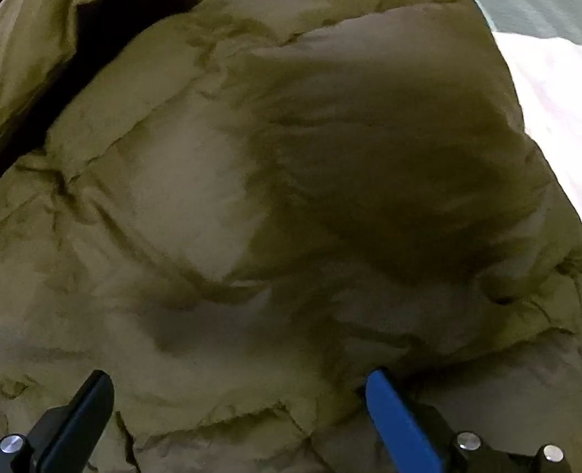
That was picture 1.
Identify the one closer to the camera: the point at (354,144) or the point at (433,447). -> the point at (433,447)
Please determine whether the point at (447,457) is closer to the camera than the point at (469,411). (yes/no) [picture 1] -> yes
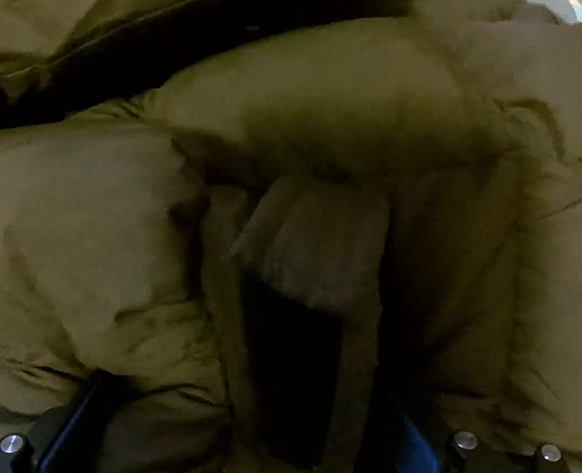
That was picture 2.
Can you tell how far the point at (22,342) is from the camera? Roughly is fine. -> approximately 8 cm
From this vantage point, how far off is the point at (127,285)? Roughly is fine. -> approximately 8 cm
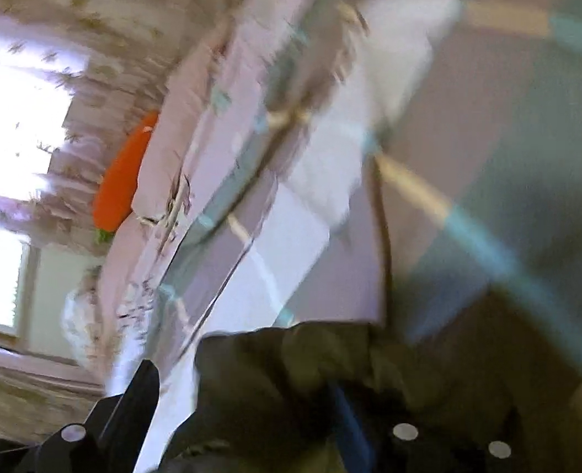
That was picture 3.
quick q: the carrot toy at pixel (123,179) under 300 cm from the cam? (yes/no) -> yes
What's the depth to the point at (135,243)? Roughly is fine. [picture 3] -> approximately 107 cm
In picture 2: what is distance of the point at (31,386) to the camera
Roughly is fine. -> approximately 8 cm
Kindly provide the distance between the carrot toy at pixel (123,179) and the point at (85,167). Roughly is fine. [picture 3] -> approximately 20 cm
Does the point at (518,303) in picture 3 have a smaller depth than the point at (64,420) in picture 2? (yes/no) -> no
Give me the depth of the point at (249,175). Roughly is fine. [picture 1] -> approximately 14 cm
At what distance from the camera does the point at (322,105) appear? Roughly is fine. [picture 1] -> approximately 13 cm
